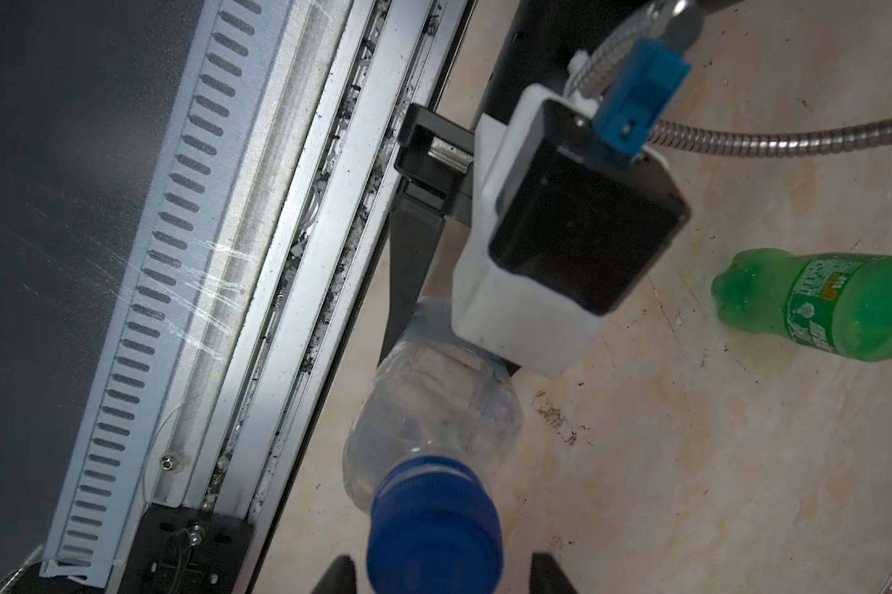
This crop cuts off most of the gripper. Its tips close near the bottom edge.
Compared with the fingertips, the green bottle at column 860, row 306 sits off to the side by 24.6 cm to the right.
